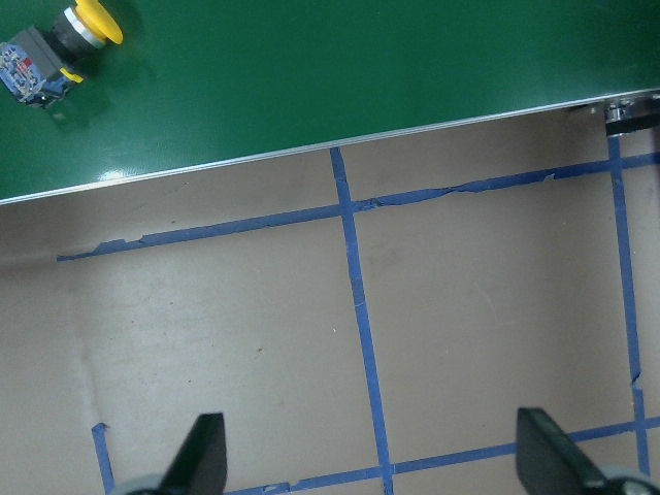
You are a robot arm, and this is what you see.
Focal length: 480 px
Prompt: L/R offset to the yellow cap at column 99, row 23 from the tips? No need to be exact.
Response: 0.16 m left.

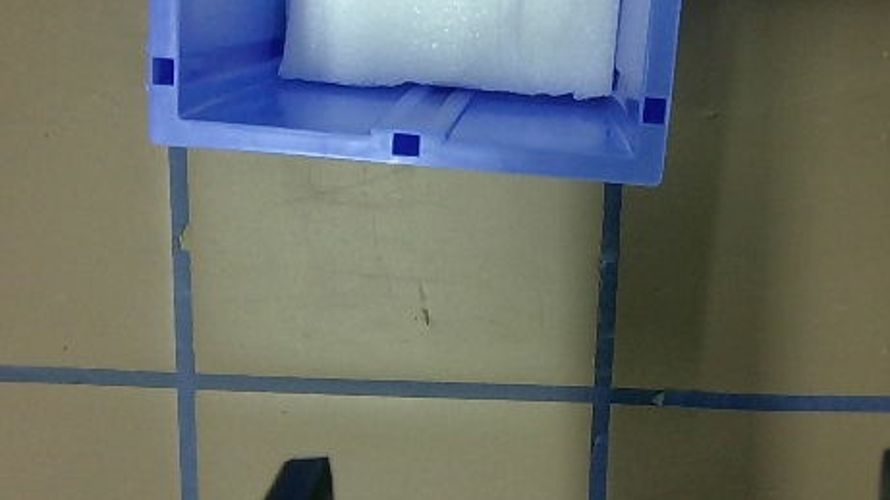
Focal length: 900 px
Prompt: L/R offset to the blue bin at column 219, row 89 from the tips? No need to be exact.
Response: 0.15 m left.

